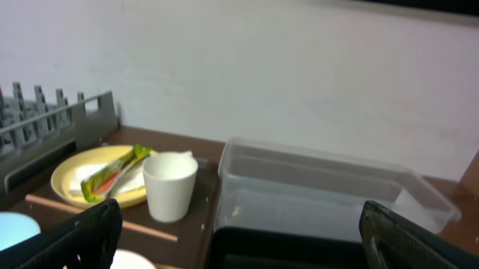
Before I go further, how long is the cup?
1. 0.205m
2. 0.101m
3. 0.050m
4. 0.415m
2. 0.101m
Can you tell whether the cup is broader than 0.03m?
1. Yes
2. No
1. Yes
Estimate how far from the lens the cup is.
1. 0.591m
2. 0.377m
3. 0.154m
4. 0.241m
2. 0.377m
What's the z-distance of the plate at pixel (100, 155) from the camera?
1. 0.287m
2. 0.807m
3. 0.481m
3. 0.481m
